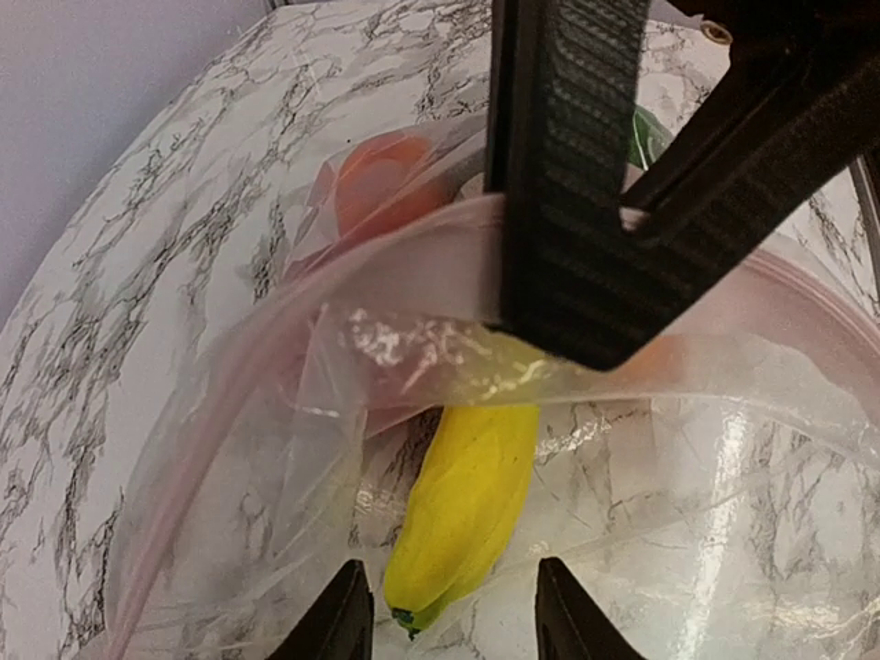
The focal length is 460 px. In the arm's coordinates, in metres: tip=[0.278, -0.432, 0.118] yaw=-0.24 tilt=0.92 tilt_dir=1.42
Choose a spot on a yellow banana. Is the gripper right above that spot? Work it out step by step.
Yellow banana: pixel (472, 484)
Going straight down, the gripper lands at: (470, 575)
Gap right in the image ≈ 0.002 m
Gap up in the image ≈ 0.029 m
Image right, in the arm's axes = (cos(yaw), sin(yaw)) = (cos(-0.24), sin(-0.24)) = (0.971, -0.238)
Image up, in the arm's axes = (-sin(yaw), cos(yaw)) = (0.238, 0.971)
Move = gap right × image right + gap up × image up = 0.002 × (0.971, -0.238) + 0.029 × (0.238, 0.971) = (0.009, 0.028) m
New position = tip + move = (0.278, -0.432) + (0.009, 0.028) = (0.287, -0.404) m
Distance to move = √(0.009² + 0.028²) = 0.029 m
Lined up (within 0.02 m)? 0.029 ≥ 0.02, so no
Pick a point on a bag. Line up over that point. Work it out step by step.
Bag: pixel (277, 470)
Going straight down, the gripper lands at: (470, 575)
Gap right in the image ≈ -0.105 m
Gap up in the image ≈ 0.049 m
Image right, in the arm's axes = (cos(yaw), sin(yaw)) = (cos(-0.24), sin(-0.24)) = (0.971, -0.238)
Image up, in the arm's axes = (-sin(yaw), cos(yaw)) = (0.238, 0.971)
Move = gap right × image right + gap up × image up = -0.105 × (0.971, -0.238) + 0.049 × (0.238, 0.971) = (-0.090, 0.073) m
New position = tip + move = (0.278, -0.432) + (-0.090, 0.073) = (0.188, -0.359) m
Distance to move = √((-0.090)² + 0.073²) = 0.116 m
Lined up before moving (within 0.02 m)? 0.116 ≥ 0.02, so no
